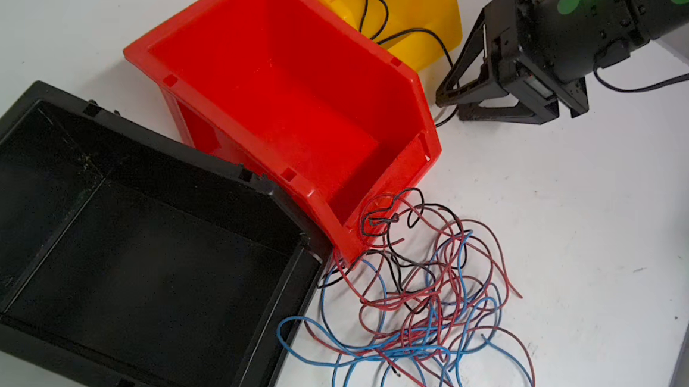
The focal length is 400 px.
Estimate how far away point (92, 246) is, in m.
0.26
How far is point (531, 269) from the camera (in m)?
0.33
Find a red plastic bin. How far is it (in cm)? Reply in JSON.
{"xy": [289, 97], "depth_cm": 34.0}
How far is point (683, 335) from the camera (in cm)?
34.3
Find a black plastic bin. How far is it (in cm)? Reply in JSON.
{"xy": [102, 251], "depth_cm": 26.4}
